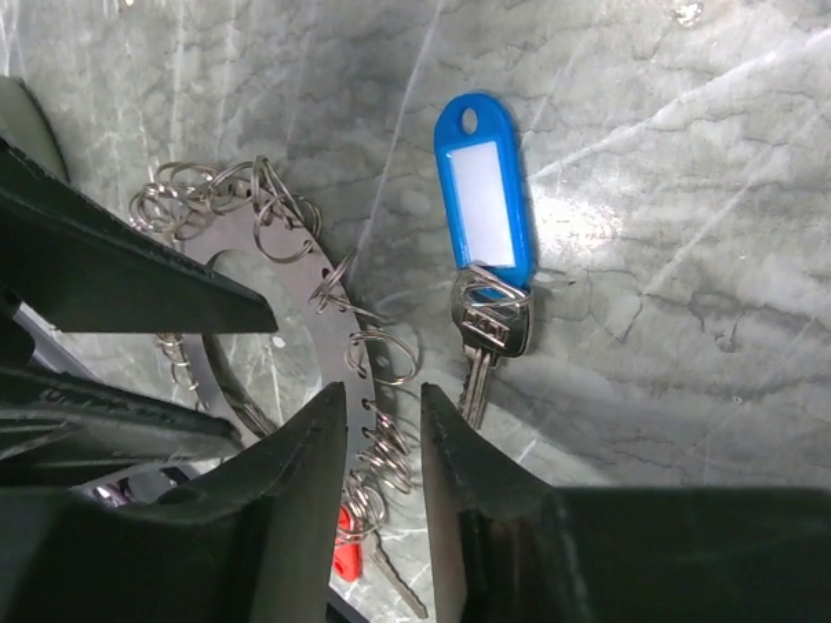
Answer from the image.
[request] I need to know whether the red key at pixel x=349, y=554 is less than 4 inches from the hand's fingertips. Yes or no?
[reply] No.
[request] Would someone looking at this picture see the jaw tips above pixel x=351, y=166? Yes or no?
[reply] No.
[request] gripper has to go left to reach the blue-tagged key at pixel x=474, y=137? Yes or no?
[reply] No.
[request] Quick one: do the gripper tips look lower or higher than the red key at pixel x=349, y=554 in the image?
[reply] Higher.
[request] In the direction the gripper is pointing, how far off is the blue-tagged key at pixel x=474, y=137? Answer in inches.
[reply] 1.3
